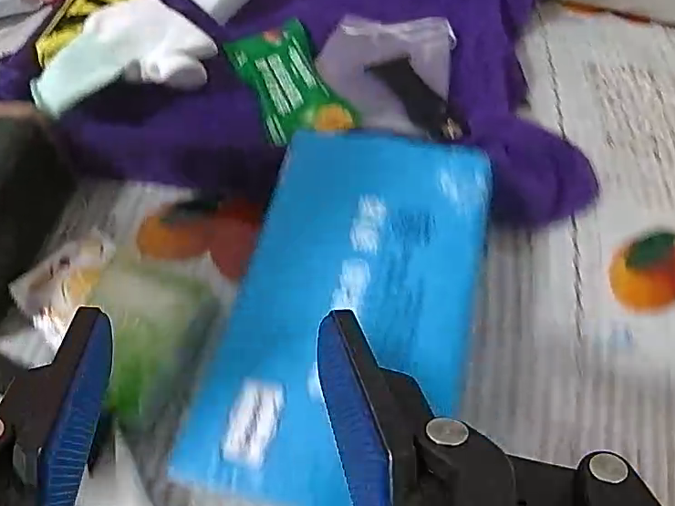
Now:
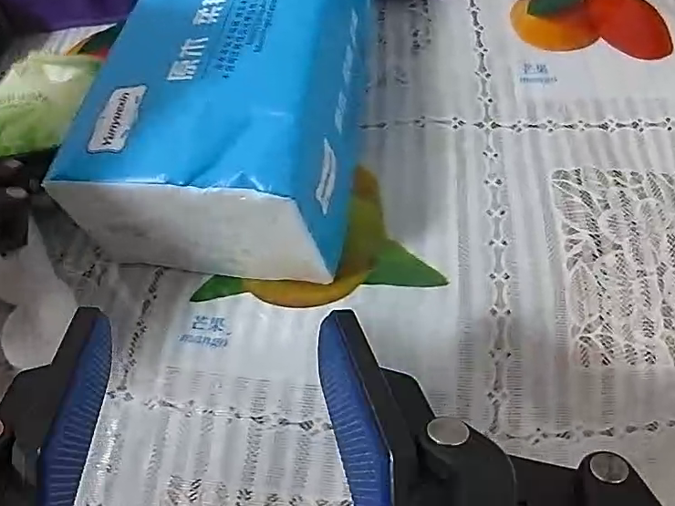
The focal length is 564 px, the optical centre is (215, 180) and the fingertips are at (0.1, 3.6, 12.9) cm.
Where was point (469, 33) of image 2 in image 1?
[568, 283]
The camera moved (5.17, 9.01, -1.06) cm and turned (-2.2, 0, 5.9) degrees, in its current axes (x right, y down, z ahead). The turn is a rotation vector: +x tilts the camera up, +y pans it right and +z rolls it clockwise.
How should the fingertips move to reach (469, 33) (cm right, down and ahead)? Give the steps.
Match in image 1: (568, 283)
Lens distortion: too large to triangulate
Estimated depth ≈ 23.3 cm
Right of the camera ≈ 11.6 cm
Down from the camera ≈ -6.7 cm
Offset = (right, down, depth) − fingertips = (11.6, -6.7, 23.3) − (0.1, 3.6, 12.9) = (11.5, -10.3, 10.4) cm
Between the fingers? no
